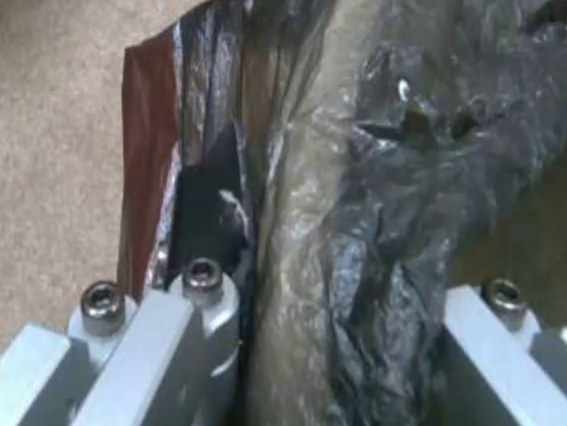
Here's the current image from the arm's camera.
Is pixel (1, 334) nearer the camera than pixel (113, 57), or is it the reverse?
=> Pixel (1, 334)
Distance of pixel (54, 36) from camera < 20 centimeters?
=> No
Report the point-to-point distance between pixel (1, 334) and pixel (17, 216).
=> 7.3 centimeters
